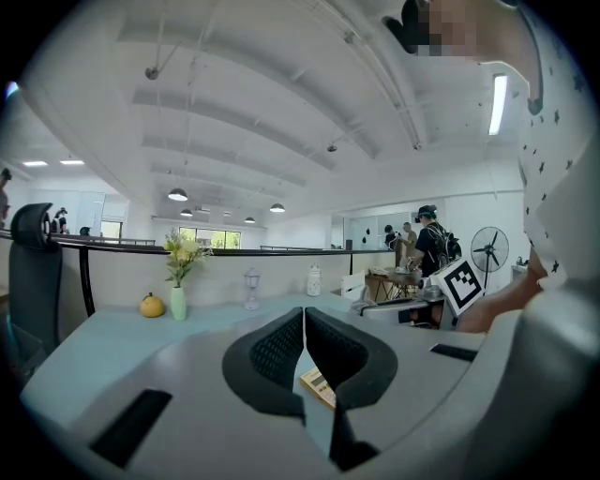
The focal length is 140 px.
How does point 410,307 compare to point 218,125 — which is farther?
point 218,125

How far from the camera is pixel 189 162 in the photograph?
130.03 inches

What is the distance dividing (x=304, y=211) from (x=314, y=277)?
4581 mm

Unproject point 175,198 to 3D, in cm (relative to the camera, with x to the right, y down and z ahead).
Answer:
(-310.5, -98.3, 277.0)

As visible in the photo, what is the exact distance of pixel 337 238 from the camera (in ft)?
16.41

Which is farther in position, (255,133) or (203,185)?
(203,185)

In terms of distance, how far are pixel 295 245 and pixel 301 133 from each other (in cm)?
370.3

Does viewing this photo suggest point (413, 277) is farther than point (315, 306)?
Yes

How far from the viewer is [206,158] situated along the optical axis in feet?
10.86

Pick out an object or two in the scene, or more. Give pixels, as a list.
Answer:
- calculator (318, 385)

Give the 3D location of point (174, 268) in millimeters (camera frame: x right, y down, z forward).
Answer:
(-453, 111, 404)

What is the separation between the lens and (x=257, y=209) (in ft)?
19.12

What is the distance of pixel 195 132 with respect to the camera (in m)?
2.44

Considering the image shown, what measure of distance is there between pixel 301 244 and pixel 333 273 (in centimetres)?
408.9

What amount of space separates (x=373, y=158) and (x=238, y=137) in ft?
11.69

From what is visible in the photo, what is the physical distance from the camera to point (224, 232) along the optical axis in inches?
198.11

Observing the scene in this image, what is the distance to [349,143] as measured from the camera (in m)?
3.07

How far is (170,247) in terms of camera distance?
394 millimetres
